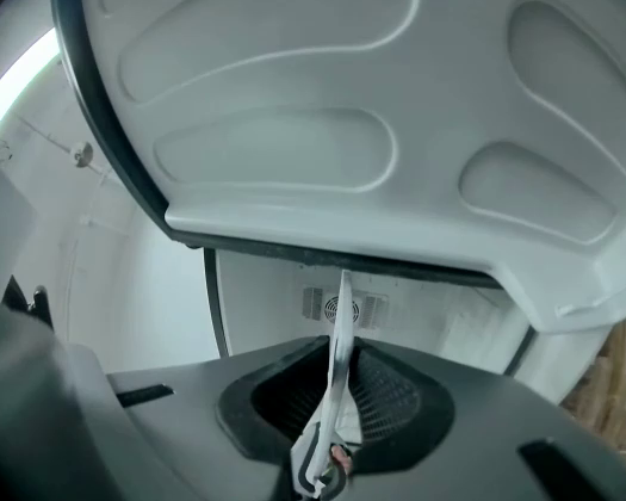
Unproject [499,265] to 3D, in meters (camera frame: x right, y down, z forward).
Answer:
(0.099, 0.008, 0.067)

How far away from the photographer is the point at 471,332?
0.229 metres

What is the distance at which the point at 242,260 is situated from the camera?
0.248 m

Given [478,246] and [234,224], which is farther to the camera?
[234,224]

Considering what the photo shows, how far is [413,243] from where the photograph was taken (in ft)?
0.266

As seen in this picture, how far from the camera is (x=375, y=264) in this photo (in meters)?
0.106

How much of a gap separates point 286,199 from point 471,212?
0.327 feet

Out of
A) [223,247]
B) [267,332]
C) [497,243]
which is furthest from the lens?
[267,332]

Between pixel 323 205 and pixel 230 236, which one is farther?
pixel 230 236

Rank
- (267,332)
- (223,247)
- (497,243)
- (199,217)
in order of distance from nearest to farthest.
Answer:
(497,243), (199,217), (223,247), (267,332)

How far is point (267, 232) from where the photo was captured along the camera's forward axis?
10.1 cm

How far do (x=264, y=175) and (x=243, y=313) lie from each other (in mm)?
234

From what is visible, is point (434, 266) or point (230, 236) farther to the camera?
point (230, 236)

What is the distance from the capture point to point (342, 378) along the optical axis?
0.312 feet

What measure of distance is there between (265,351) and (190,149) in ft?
0.391

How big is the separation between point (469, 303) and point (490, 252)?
11.17 inches

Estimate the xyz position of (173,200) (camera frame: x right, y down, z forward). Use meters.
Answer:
(-0.109, -0.038, 0.121)

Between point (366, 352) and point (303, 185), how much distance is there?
3.68 inches

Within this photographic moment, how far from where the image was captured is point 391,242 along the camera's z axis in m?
0.084

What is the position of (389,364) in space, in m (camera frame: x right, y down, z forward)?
(0.033, 0.052, 0.069)

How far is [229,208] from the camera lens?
10.8 centimetres

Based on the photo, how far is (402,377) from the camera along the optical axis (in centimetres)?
5.9

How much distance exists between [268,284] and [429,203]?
11.76 inches
